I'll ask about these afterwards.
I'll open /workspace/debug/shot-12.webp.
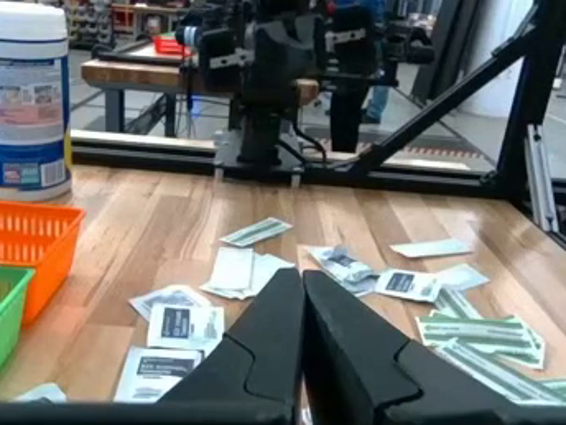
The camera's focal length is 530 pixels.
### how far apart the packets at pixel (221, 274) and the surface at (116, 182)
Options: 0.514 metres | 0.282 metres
0.282 metres

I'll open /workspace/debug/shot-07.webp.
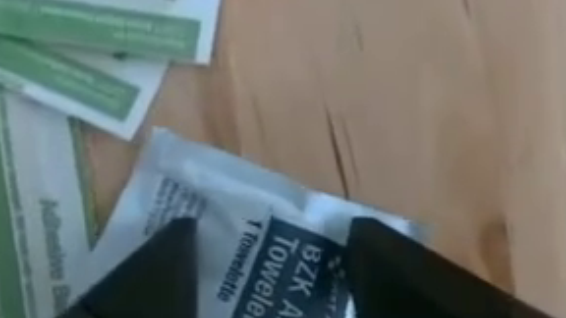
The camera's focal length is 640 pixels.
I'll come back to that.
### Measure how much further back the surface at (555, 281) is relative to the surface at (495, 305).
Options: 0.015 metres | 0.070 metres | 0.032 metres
0.032 metres

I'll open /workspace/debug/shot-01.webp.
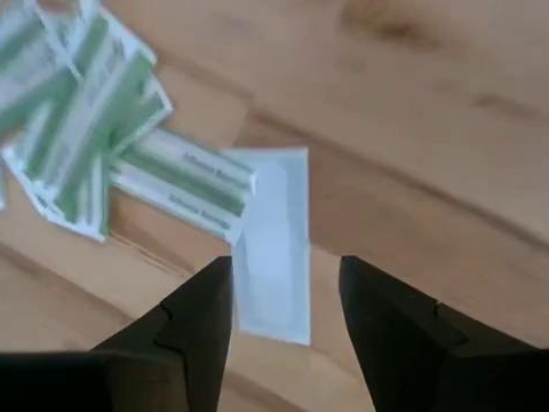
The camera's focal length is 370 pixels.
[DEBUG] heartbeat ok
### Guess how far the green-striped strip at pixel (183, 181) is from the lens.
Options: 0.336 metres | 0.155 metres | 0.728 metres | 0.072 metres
0.155 metres

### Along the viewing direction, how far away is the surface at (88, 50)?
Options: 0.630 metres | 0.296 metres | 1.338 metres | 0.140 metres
0.140 metres

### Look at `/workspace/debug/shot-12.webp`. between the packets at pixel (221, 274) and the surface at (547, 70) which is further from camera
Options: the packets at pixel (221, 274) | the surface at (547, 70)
the surface at (547, 70)

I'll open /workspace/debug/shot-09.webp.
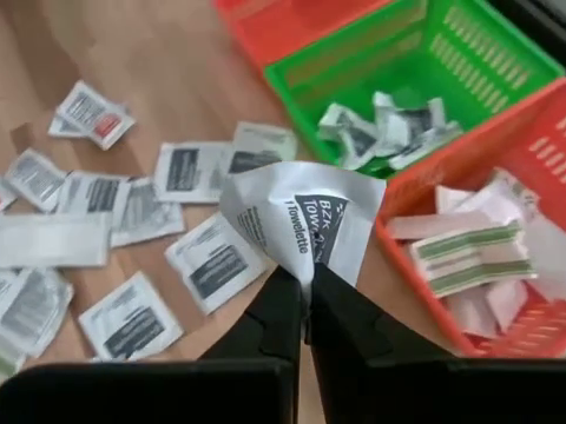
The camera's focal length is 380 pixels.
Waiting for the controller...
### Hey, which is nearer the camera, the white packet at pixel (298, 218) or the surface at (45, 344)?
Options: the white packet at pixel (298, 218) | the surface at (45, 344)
the white packet at pixel (298, 218)

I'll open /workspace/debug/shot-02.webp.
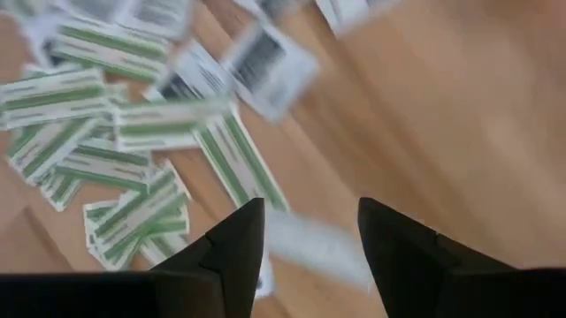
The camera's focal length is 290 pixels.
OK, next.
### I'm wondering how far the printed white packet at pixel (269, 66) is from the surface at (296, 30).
0.029 metres

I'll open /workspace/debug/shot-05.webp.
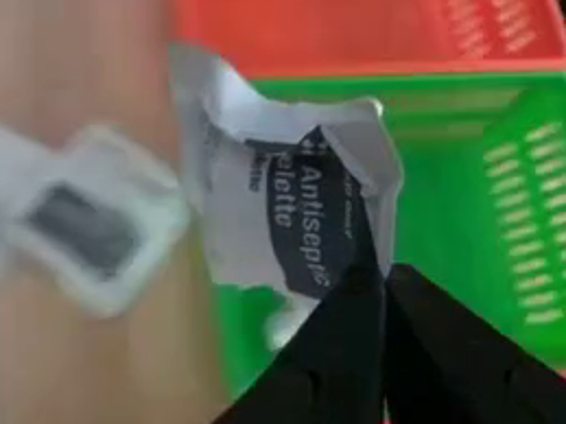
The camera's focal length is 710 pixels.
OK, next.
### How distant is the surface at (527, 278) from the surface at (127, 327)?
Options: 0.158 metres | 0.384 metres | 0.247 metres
0.158 metres

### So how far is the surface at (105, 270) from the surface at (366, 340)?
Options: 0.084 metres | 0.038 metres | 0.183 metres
0.183 metres

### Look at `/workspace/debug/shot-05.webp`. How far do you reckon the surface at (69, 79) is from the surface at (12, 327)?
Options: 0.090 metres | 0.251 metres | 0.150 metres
0.090 metres

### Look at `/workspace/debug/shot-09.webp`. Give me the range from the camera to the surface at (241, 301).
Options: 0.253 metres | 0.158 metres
0.253 metres

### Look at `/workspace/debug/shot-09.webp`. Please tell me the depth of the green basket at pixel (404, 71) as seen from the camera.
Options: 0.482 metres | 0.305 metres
0.305 metres

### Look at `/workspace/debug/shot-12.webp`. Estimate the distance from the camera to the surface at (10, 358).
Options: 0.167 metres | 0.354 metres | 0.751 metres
0.354 metres

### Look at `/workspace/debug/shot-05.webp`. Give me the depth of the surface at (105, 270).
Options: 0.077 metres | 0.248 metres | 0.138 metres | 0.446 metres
0.248 metres

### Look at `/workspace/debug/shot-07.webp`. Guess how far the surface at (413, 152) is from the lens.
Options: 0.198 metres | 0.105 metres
0.105 metres

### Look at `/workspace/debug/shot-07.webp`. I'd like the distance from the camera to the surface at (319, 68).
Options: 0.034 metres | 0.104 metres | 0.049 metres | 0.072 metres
0.104 metres

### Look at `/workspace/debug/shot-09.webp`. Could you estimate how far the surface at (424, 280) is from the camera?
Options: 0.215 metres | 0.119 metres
0.215 metres

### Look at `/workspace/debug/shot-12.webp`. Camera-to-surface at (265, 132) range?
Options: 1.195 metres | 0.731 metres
0.731 metres

